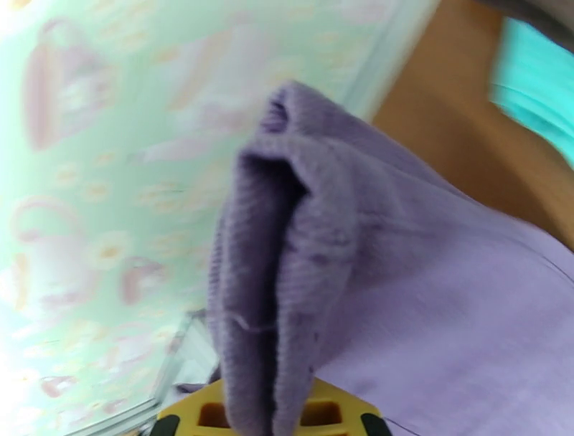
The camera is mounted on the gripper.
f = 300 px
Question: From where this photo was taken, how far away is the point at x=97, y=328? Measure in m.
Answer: Estimated at 0.251 meters.

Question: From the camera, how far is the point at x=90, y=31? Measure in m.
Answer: Looks like 0.100 meters.

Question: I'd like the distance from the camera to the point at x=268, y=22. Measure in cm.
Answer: It's roughly 17.3 centimeters from the lens.

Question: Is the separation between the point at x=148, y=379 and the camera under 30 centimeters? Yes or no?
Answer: no

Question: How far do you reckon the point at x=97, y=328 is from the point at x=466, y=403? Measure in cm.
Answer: Estimated: 35.8 centimeters.

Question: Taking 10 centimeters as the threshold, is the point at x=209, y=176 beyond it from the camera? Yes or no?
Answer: yes

